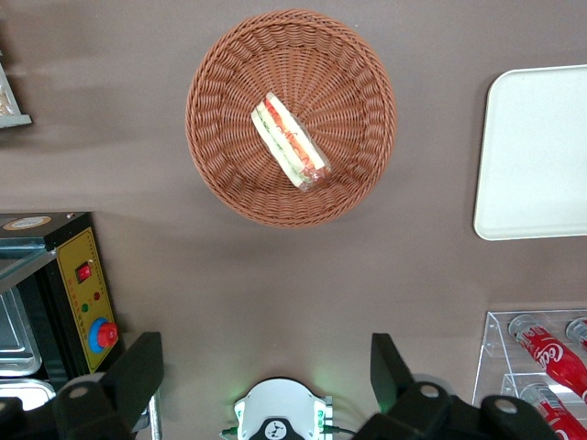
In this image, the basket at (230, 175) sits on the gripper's left.
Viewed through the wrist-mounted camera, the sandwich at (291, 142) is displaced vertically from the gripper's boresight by one hundred seven millimetres up.
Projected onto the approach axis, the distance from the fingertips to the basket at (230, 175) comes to four hundred three millimetres.
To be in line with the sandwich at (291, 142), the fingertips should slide eight millimetres right.
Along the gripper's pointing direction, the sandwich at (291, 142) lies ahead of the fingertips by three hundred seventeen millimetres.
